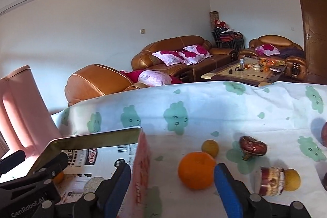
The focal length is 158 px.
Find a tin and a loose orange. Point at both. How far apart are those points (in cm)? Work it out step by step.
Tin: at (141, 179), depth ≈ 17.8 cm
Loose orange: at (197, 170), depth ≈ 16.8 cm
Gap across the image ≈ 6.5 cm
Depth gap = 17.8 − 16.8 = 1.0 cm
Total distance = √(gap across the image² + depth gap²) = √(6.5² + 1.0²) = 6.6 cm
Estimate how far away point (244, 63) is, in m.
1.79
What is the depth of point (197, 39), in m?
3.15
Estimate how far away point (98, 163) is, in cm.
24.4
